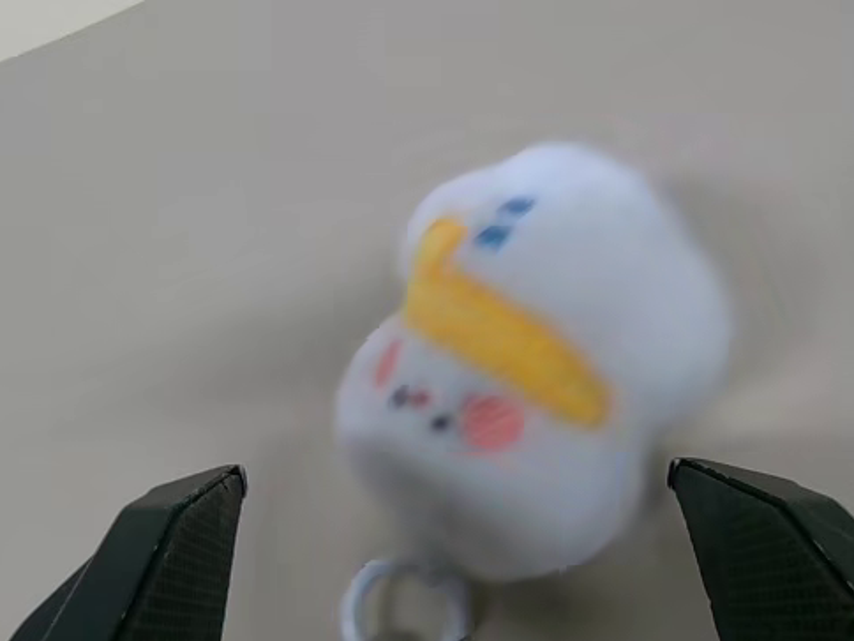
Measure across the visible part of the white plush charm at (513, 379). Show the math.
Physical size: about 7.2 cm
Edges: (413, 534), (643, 180)
Size in pixels = sqrt((643 - 413)^2 + (534 - 180)^2) = 422 px
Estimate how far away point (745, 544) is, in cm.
8.6
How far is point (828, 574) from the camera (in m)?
0.069
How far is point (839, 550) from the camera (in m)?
0.071
